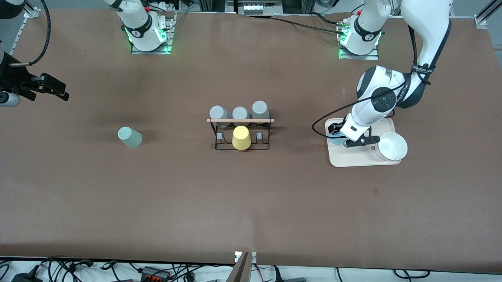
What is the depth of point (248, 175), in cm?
107.3
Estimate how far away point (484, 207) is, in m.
1.029
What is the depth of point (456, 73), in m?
1.232
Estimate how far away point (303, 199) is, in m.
1.039
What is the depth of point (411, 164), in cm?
108.5
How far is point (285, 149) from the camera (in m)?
1.106
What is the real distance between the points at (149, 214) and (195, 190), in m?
0.202
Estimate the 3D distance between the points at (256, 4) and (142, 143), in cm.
169.3
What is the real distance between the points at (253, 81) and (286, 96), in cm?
17.2
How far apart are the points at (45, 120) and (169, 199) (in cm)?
69.5
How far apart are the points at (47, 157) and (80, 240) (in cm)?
39.6
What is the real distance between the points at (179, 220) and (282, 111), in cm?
64.4
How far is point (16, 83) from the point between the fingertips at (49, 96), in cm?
13.0
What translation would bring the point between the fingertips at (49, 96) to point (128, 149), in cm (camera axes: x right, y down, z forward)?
2.4, 15.8, 40.1
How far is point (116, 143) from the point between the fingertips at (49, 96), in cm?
43.6
